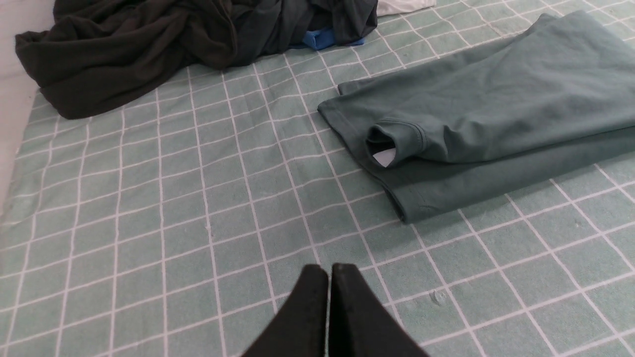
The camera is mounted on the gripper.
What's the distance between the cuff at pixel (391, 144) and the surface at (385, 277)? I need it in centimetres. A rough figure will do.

13 cm or so.

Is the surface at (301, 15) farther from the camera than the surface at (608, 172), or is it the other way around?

The surface at (301, 15), I'd say.

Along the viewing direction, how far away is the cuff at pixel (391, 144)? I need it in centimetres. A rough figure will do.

The depth is 43 cm.

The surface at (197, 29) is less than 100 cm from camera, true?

yes

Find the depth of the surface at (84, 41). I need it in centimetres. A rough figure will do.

It's 58 cm away.

